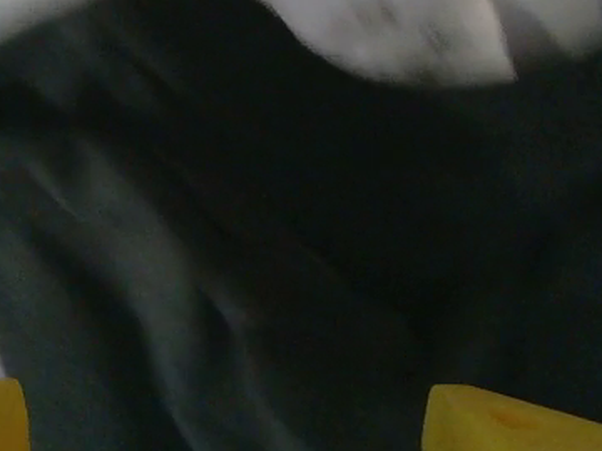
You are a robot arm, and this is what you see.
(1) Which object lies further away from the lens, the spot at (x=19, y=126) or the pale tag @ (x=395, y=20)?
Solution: pale tag @ (x=395, y=20)
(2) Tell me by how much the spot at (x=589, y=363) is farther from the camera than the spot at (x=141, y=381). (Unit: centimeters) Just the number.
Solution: 3.9
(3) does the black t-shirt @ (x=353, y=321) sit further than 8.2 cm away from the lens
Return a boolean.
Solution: True
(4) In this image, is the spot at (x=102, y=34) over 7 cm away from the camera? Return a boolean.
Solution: True
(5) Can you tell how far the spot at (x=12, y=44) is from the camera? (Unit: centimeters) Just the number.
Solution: 11.7
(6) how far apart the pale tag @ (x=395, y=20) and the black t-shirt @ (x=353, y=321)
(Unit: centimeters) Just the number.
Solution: 6.5
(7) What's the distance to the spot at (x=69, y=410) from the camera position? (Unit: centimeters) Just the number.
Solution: 13.6
